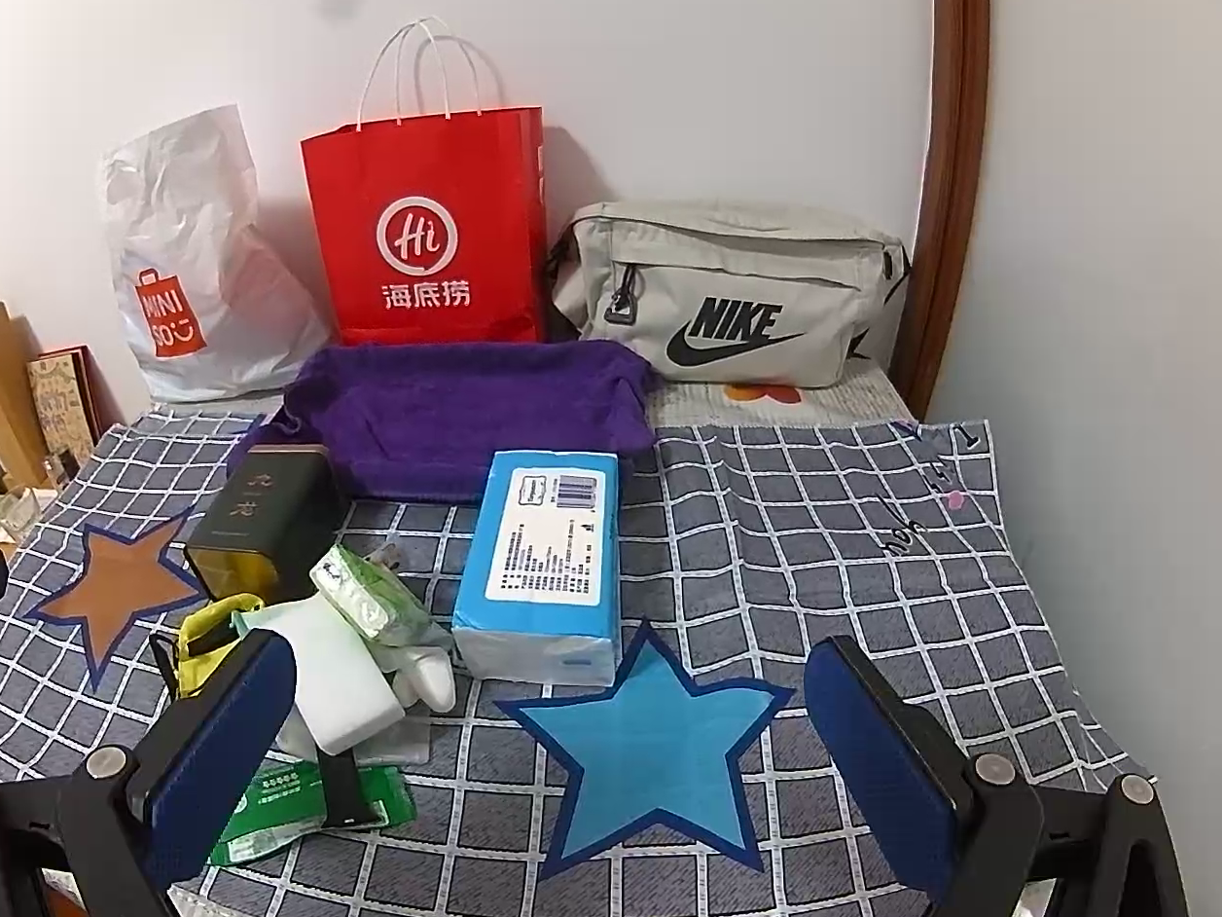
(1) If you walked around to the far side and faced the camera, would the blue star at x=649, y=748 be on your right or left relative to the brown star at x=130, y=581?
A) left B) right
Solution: A
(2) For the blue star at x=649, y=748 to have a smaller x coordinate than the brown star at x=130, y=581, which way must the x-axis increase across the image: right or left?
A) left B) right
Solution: A
